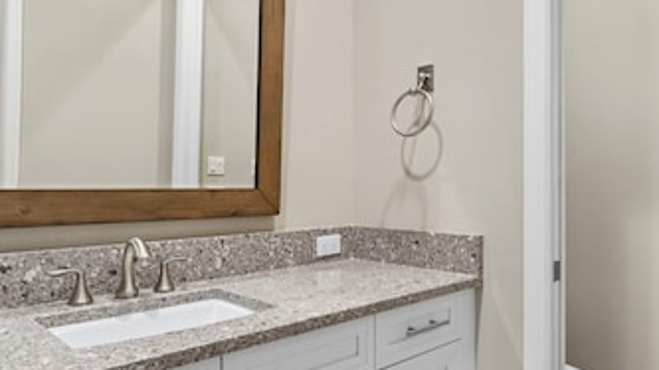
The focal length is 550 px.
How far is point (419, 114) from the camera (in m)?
1.76
